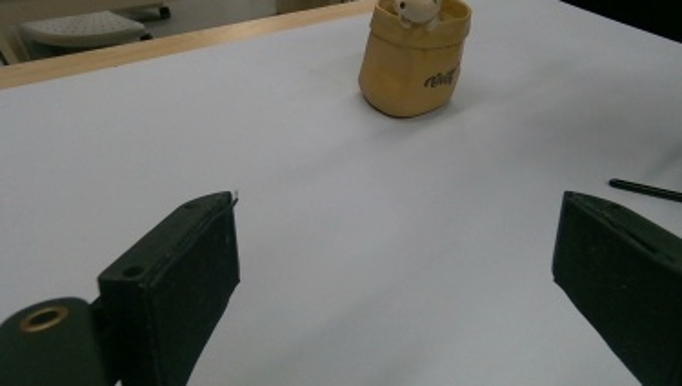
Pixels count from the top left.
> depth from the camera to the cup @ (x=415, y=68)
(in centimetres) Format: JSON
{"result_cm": 29.3}
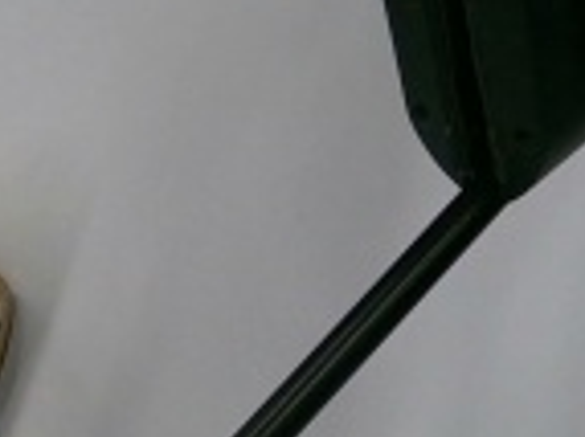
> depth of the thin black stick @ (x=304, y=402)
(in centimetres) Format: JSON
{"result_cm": 10.9}
